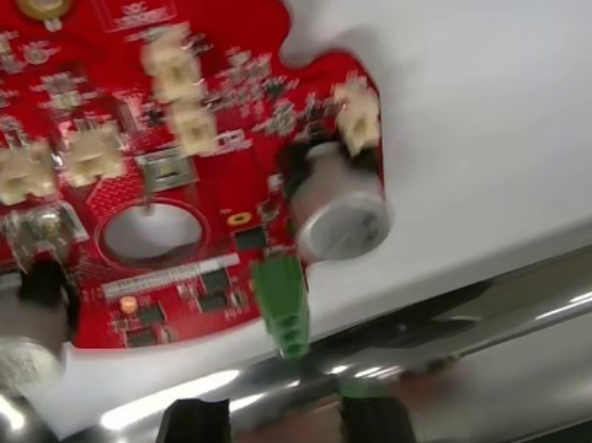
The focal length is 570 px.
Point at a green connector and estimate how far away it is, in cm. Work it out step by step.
Pixel: (281, 294)
Opposite edges: (272, 255), (295, 357)
Size in pixels = √((295 - 272)² + (357 - 255)²) = 105 px
Actual size ≈ 2.2 cm
Distance from the camera = focal length × actual size / size in pixels = 570 × 2.2 / 105 = 11.9 cm
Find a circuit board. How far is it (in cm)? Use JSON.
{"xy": [154, 141], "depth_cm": 9.3}
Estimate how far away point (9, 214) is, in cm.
9.8
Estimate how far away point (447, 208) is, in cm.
12.4
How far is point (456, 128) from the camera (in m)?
0.11
